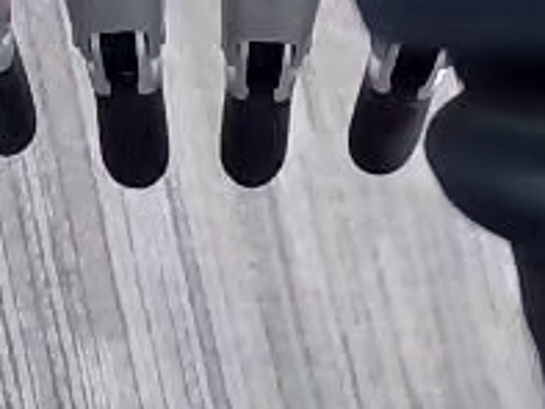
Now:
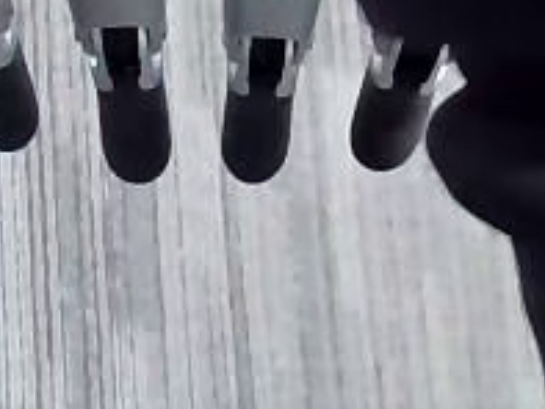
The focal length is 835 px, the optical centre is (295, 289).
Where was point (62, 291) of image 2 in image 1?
[19, 316]
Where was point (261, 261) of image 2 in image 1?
[216, 256]
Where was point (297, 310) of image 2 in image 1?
[260, 300]
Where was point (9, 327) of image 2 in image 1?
out of view
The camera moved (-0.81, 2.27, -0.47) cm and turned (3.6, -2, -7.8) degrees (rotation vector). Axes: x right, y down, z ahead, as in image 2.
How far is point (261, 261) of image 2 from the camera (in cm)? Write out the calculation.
Match in image 1: (216, 256)
Lens distortion: small
Corrected for the turn = (216, 256) rotated by (-3.6, 2, 7.8) degrees = (247, 300)
Disparity in y = 300 - 261 = 39 px
Pixels from centre = 300 - 289 = 11 px
Depth = (focal length × move down - pixels from centre × move ahead) / disparity = (835 × 2.27 - 11 × (-0.47)) / 39 = (1895.45 - (-5.17)) / 39 = 1900.62 / 39 = 48.7 cm
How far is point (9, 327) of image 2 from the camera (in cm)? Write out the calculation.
Match in image 1: out of view, so can't triangulate
Depth ≈ 42.2 cm
